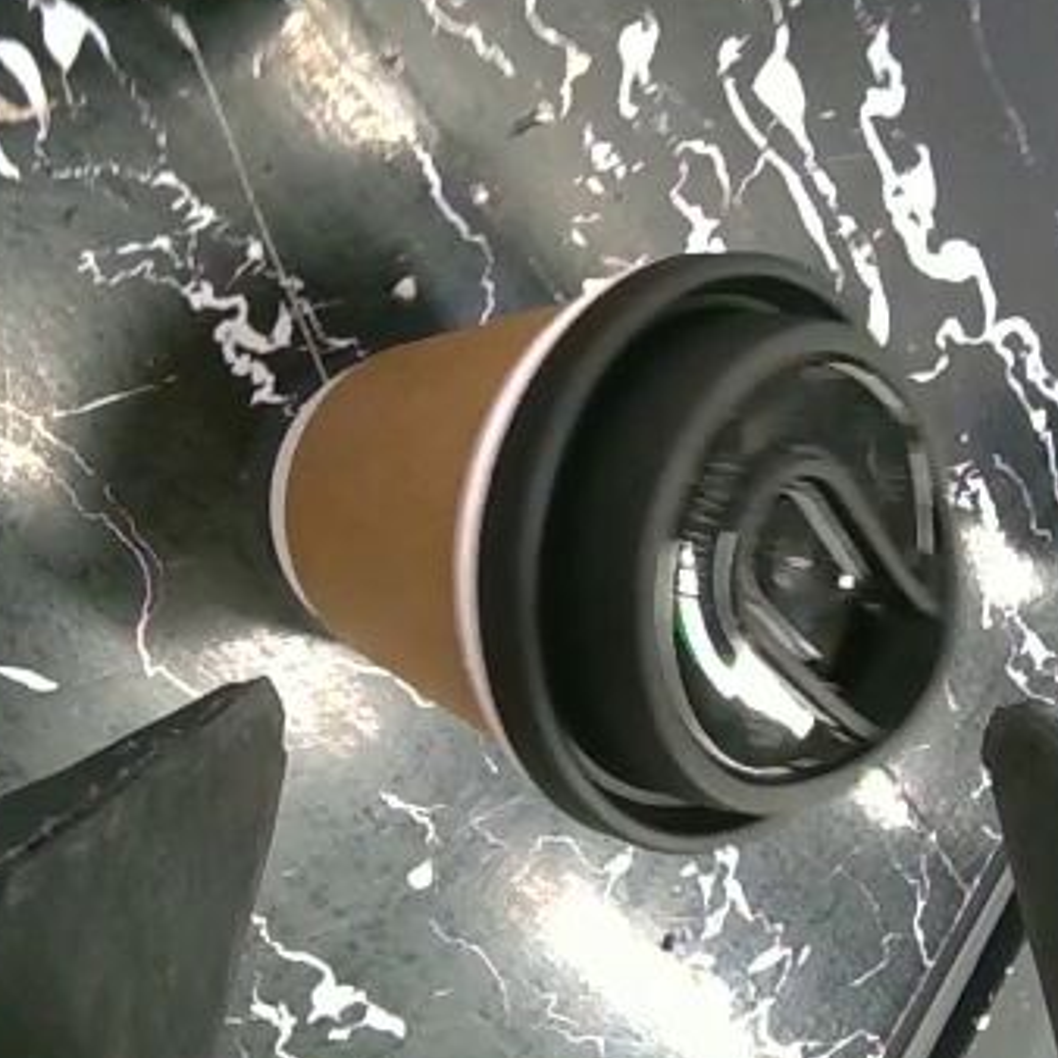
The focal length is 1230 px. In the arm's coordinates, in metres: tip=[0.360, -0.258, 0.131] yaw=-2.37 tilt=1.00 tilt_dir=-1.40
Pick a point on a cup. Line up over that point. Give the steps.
Cup: at (636, 524)
Spot straight below the gripper: (568, 703)
Offset right in the image: about 0.002 m
Offset up in the image: about 0.023 m
Image right, in the arm's axes = (cos(yaw), sin(yaw)) = (cos(-2.37), sin(-2.37)) = (-0.717, -0.697)
Image up, in the arm's axes = (-sin(yaw), cos(yaw)) = (0.697, -0.717)
Move = offset right * image right + offset up * image up = 0.002 * (-0.717, -0.697) + 0.023 * (0.697, -0.717) = (0.015, -0.018) m
New position = tip + move = (0.360, -0.258) + (0.015, -0.018) = (0.375, -0.276) m
Length of the move = sqrt(0.015^2 + (-0.018)^2) = 0.023 m
Lined up to begin with (within 0.02 m)? 0.023 >= 0.02, so no
